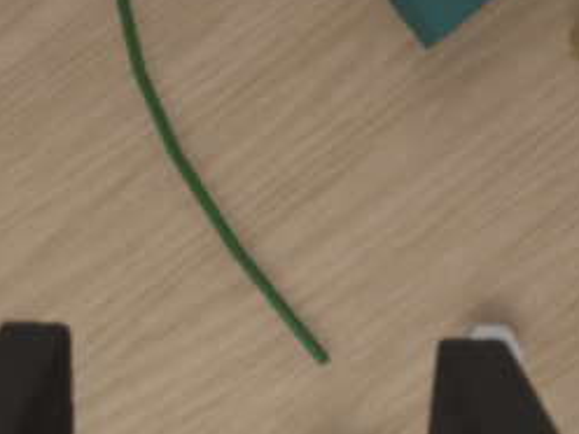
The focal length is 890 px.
viewer distance to the surface at [120, 376]:
13 inches
the surface at [493, 80] camera range:
13 inches
camera-to-surface at [180, 246] distance:
13 inches
